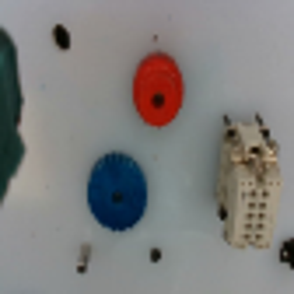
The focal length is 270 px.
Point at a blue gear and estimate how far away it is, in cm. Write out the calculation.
Pixel: (117, 187)
Endpoints: (89, 192), (145, 192)
Size in the image = 145 − 89 = 56 px
Real size ≈ 5.6 cm
Distance = focal length × real size / size in the image = 270 × 5.6 / 56 = 27.0 cm
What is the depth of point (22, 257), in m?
0.310
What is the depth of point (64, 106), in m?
0.248
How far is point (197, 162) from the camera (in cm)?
26.0
